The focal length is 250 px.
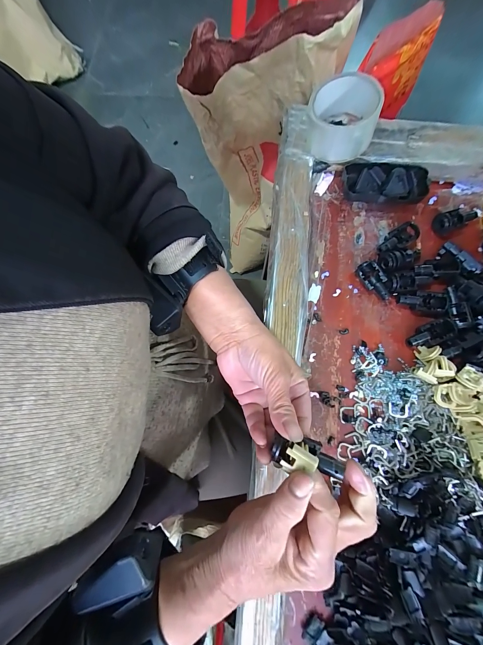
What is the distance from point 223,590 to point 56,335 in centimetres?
19.6

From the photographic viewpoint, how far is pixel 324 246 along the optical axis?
35.0 centimetres

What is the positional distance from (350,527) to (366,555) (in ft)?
0.446

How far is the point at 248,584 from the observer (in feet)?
0.529

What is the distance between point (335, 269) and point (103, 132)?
0.283m

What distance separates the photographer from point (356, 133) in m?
0.311

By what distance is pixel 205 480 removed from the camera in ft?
1.244

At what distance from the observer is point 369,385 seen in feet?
0.999

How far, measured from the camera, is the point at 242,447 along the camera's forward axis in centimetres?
41.3

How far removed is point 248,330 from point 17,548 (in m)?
0.176

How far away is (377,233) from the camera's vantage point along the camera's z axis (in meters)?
0.355

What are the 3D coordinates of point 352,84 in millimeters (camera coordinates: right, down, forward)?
(146, -314, 335)

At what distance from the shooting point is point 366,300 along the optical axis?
332 millimetres

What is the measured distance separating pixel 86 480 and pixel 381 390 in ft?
0.977

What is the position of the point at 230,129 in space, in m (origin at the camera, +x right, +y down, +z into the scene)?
(-0.029, -0.504, 0.665)

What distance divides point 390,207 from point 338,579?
44.6cm

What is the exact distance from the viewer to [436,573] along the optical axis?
247 millimetres

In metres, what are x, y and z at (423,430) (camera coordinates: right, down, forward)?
(0.202, 0.119, 0.283)

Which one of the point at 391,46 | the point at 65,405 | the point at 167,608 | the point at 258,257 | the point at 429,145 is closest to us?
the point at 65,405

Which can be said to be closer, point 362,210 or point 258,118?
point 362,210

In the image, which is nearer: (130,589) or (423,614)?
(130,589)

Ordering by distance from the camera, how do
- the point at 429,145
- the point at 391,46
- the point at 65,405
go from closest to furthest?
the point at 65,405 → the point at 429,145 → the point at 391,46

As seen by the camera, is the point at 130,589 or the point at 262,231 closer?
the point at 130,589
